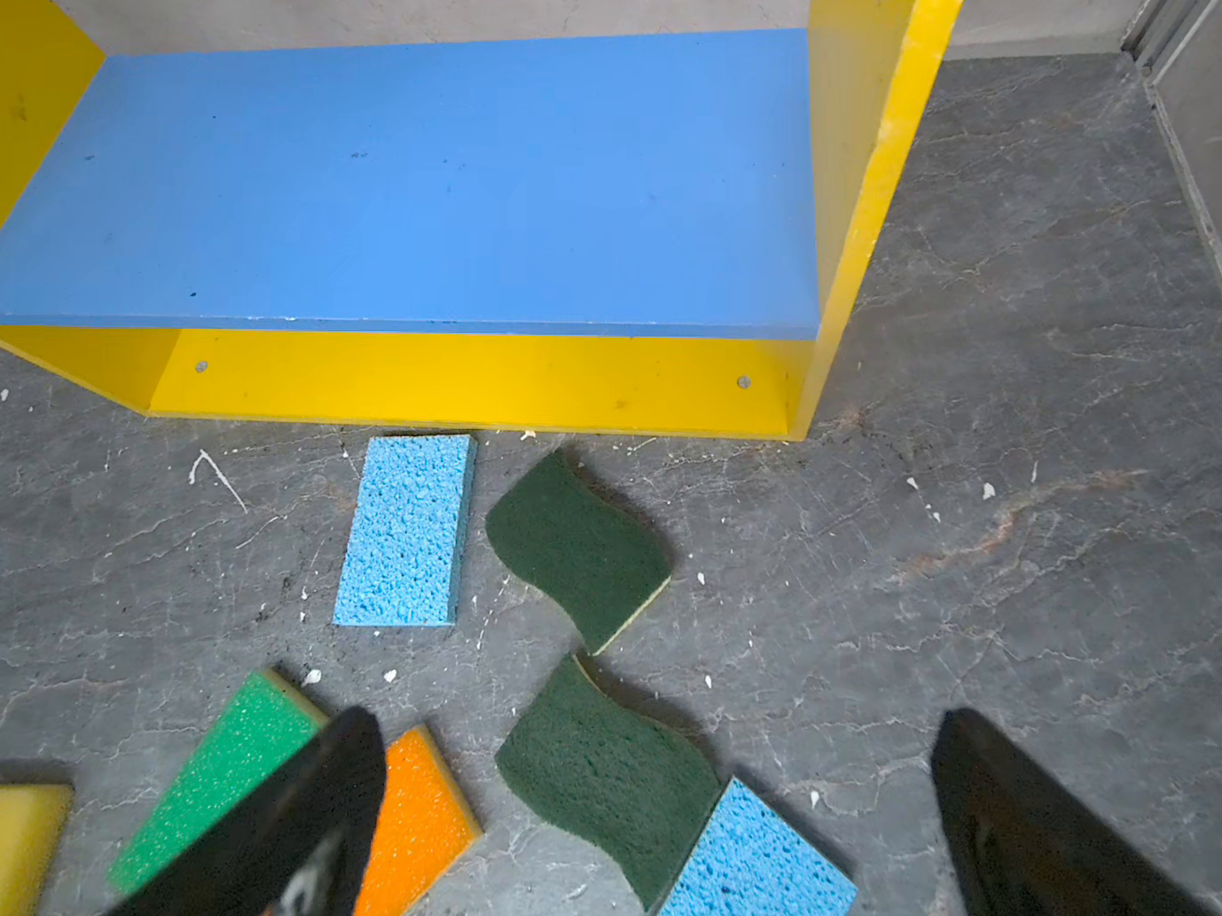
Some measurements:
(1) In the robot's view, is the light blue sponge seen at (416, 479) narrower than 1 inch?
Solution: no
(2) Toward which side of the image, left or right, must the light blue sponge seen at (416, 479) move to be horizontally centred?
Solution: right
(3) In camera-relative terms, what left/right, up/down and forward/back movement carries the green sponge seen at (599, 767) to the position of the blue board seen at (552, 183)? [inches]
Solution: left by 1.1 inches, up by 11.9 inches and forward by 0.4 inches
